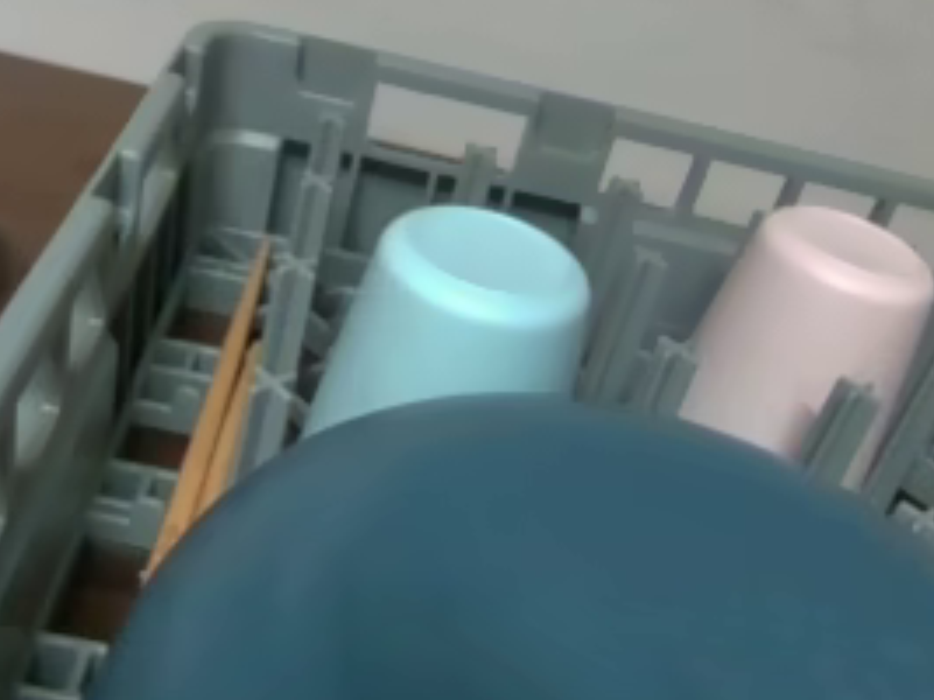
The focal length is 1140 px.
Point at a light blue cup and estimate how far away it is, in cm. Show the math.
Location: (467, 320)
Edge pixels: (346, 324), (588, 287)
Apparent size = sqrt((588 - 346)^2 + (324 - 287)^2) = 245 px
True size ≈ 6.3 cm
Depth = focal length * true size / apparent size = 1140 * 6.3 / 245 = 29.3 cm
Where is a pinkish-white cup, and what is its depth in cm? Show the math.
Location: (816, 316)
Edge pixels: (719, 296), (904, 371)
Apparent size = sqrt((904 - 719)^2 + (371 - 296)^2) = 200 px
True size ≈ 5.9 cm
Depth = focal length * true size / apparent size = 1140 * 5.9 / 200 = 33.6 cm
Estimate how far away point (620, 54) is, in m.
0.592
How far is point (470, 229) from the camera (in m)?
0.303
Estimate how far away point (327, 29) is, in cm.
59.7
